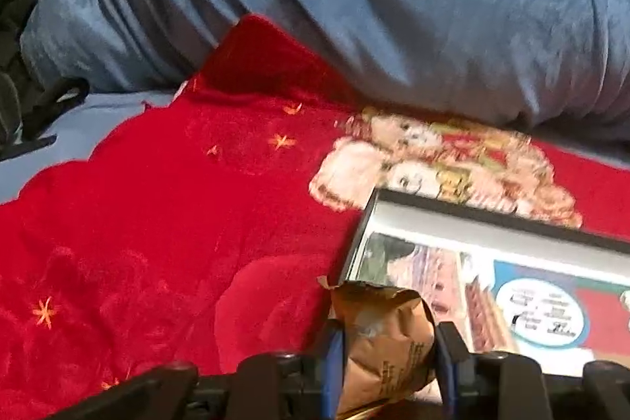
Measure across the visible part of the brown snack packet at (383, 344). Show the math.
True size: about 3.3 cm
Opposite edges: (381, 286), (386, 401)
Size in the image = sqrt((386 - 381)^2 + (401 - 286)^2) = 115 px
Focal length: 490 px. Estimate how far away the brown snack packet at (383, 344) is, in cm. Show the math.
Depth = focal length * true size / size in the image = 490 * 3.3 / 115 = 14.1 cm
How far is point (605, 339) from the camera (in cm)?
34.5
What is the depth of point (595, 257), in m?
0.42
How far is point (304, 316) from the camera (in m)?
0.31
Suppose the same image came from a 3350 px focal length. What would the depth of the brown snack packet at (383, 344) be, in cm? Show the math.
Depth = focal length * true size / size in the image = 3350 * 3.3 / 115 = 96.1 cm
